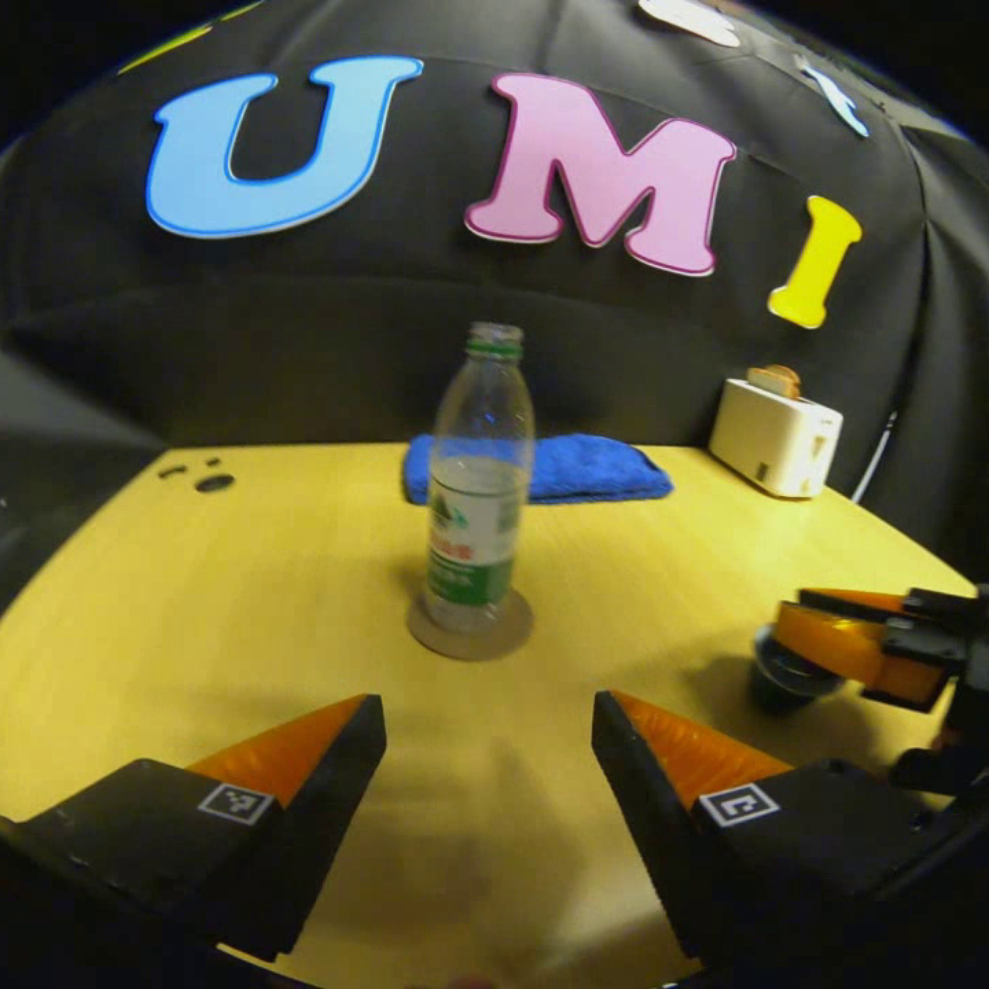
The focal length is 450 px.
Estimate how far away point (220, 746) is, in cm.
19.2
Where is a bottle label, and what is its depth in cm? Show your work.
Pixel: (469, 536)
Edges: (430, 537), (515, 549)
Size in pixels = √((515 − 430)² + (549 − 537)²) = 86 px
Actual size ≈ 5.2 cm
Distance = focal length × actual size / size in pixels = 450 × 5.2 / 86 = 27.2 cm
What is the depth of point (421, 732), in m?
0.237
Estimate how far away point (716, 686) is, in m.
0.281
